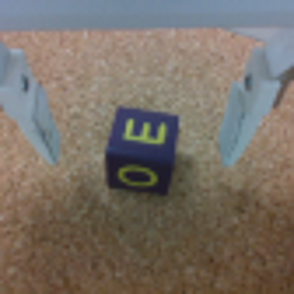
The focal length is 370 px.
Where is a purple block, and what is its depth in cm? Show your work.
Position in the image: (141, 148)
Opposite edges: (135, 186), (146, 114)
Size in the image = √((146 - 135)² + (186 - 114)²) = 73 px
Actual size ≈ 4.1 cm
Depth = focal length × actual size / size in the image = 370 × 4.1 / 73 = 20.8 cm
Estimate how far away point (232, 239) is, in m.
0.201
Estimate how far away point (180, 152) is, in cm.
23.5
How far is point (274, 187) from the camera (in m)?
0.224
